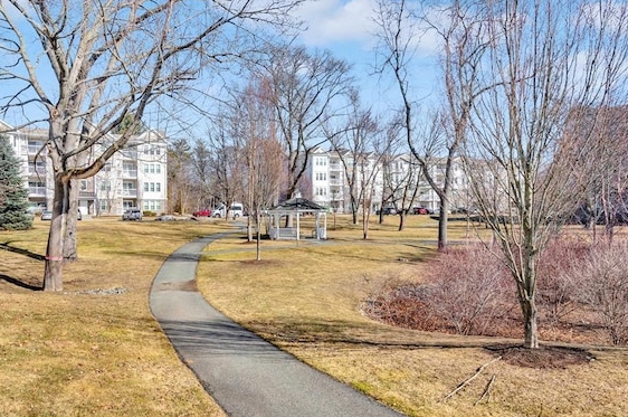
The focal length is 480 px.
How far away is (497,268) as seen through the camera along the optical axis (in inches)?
506

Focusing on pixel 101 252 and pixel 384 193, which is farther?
pixel 384 193

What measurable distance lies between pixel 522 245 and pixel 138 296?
10.4 m

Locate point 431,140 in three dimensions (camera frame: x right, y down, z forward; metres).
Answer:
(8.91, -5.15, 36.71)

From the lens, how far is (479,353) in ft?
26.1

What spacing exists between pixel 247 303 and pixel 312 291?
10.0ft

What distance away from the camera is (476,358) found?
7.70 m

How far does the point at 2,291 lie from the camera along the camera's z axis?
1409 cm

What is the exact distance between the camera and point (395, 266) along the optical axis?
72.9ft

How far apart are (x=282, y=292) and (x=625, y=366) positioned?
31.0 ft

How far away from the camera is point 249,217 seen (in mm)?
30452

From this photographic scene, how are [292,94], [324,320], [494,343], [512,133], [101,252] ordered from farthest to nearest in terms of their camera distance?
1. [292,94]
2. [101,252]
3. [324,320]
4. [494,343]
5. [512,133]

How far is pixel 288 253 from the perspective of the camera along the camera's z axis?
25611mm

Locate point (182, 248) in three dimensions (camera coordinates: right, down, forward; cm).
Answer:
(-745, 229, 2735)

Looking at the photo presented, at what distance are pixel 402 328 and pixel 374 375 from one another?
15.6ft

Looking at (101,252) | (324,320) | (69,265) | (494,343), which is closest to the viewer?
(494,343)

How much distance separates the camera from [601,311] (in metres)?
11.5

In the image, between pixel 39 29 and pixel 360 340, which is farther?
pixel 39 29

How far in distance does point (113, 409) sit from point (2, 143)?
34.5 metres

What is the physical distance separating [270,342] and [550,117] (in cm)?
595

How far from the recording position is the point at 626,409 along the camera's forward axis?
5.65 m

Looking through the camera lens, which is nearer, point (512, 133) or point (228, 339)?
point (512, 133)

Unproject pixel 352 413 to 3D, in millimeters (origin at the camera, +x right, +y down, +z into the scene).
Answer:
(454, 2408, 5684)
